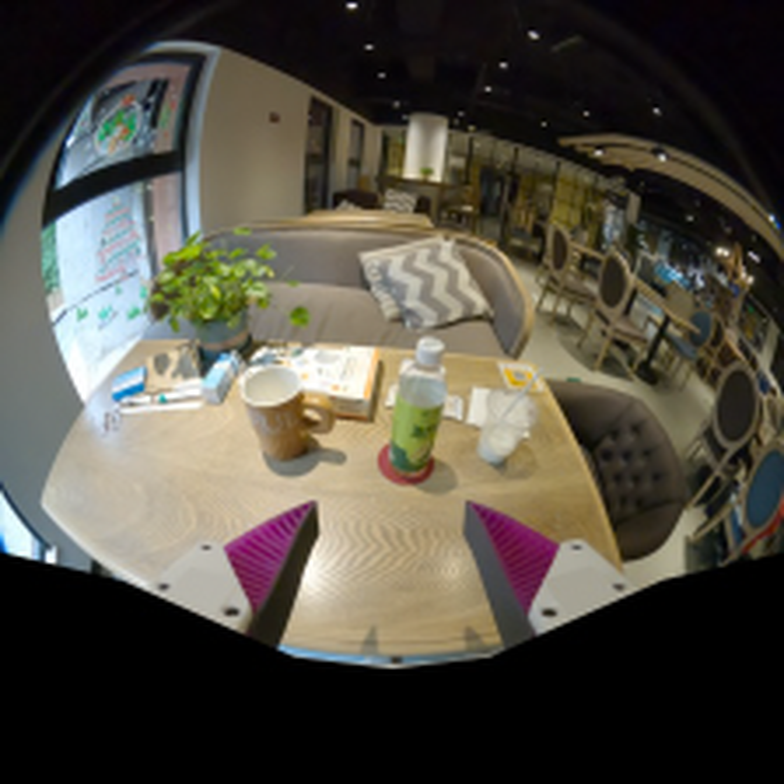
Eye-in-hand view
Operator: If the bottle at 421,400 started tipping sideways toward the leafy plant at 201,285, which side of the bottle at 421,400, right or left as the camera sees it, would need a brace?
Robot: left
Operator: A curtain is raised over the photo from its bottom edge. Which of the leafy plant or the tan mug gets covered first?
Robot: the tan mug
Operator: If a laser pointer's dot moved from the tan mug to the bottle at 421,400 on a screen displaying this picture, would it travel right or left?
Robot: right
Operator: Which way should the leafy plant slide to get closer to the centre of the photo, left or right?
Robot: right
